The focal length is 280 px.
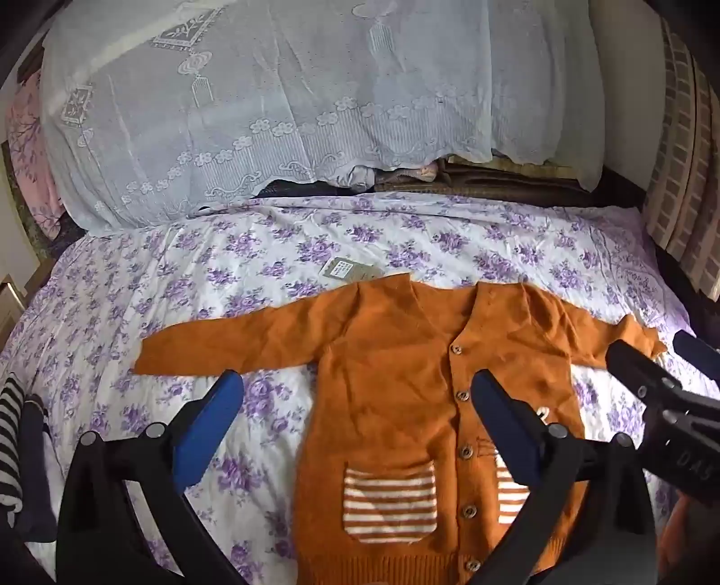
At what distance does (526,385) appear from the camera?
0.859ft

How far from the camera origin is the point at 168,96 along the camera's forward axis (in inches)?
17.55

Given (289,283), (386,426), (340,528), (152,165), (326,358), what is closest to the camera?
(340,528)

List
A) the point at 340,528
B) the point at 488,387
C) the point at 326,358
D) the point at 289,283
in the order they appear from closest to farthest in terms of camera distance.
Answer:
the point at 488,387 → the point at 340,528 → the point at 326,358 → the point at 289,283

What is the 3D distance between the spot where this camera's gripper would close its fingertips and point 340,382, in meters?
0.17

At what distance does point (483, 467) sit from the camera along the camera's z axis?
0.20 meters

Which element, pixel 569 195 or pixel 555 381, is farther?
pixel 569 195

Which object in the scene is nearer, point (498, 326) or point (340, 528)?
point (340, 528)

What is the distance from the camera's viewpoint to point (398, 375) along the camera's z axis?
296 millimetres

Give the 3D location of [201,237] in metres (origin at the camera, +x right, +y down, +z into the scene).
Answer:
(-0.340, -0.128, 0.533)

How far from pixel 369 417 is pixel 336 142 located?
1.954 ft

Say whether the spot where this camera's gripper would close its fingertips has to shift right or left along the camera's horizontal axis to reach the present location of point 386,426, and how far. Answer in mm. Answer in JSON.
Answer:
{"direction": "right", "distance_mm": 30}

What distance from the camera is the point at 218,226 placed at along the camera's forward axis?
21.74 inches

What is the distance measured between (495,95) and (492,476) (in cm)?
71.2

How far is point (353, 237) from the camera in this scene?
499 millimetres

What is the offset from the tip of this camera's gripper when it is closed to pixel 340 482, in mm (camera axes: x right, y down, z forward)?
(-14, 134, 79)

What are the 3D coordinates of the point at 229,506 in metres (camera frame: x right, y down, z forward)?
(-0.126, 0.209, 0.193)

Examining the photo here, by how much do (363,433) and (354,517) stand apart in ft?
0.29

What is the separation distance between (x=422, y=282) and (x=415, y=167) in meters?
0.35

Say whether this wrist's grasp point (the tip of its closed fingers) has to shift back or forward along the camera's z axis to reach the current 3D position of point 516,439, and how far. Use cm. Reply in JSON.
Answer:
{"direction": "back", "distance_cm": 6.3}

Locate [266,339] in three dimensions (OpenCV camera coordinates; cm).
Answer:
(-11.8, 5.8, 34.8)

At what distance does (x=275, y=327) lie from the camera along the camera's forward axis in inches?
14.31

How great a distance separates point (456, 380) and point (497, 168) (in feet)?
1.92

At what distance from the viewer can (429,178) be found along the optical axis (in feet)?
2.15

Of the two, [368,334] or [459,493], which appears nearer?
[459,493]

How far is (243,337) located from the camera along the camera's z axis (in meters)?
0.35

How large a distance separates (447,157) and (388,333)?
0.49 m
